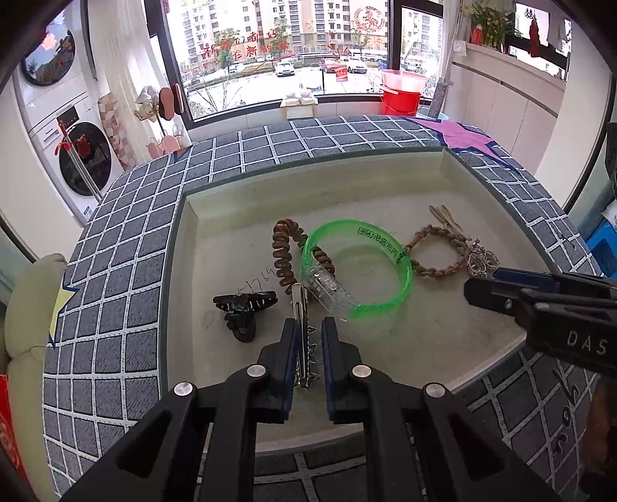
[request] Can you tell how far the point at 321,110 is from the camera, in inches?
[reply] About 64.1 in.
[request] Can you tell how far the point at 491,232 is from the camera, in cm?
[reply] 18.7 cm from the camera.
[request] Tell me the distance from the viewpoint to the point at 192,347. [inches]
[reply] I'd say 5.6 in.
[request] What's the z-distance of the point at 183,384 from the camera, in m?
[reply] Depth: 0.066 m.
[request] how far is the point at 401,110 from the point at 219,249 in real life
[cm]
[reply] It comes to 183.8 cm.
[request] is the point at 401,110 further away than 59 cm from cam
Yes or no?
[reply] Yes.
